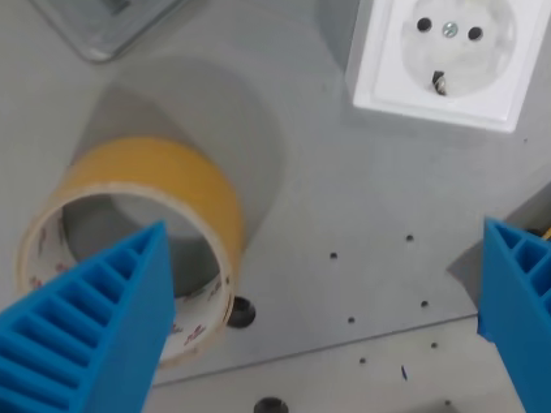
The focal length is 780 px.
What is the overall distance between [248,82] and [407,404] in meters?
0.18

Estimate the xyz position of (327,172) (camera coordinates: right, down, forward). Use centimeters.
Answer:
(2.3, -1.5, 34.8)

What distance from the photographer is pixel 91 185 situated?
0.30m

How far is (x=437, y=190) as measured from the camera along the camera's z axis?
350 mm

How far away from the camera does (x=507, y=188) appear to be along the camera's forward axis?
348 mm

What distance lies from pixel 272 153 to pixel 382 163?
4.8 centimetres

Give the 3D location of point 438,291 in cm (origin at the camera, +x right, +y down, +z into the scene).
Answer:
(7.8, 4.0, 37.1)

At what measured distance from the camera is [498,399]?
394mm

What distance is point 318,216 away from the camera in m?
0.36

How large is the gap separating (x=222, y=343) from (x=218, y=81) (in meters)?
0.13

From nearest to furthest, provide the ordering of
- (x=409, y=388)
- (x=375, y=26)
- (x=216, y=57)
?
(x=375, y=26) < (x=216, y=57) < (x=409, y=388)

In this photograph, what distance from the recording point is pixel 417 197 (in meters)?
0.35

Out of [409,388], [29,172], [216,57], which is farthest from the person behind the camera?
[409,388]

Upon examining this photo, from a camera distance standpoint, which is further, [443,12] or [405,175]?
[405,175]

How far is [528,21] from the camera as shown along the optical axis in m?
0.27

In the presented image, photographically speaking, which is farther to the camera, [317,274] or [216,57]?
[317,274]

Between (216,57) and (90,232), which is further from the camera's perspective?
(90,232)

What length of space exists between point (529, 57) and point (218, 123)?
0.433ft

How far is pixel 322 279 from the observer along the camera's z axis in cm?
37.1

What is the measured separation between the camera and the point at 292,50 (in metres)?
0.33

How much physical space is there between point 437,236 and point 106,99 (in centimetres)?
15.8

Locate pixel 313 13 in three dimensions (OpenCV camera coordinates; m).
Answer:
(0.015, -0.078, 0.320)

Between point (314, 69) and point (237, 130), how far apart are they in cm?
4.3
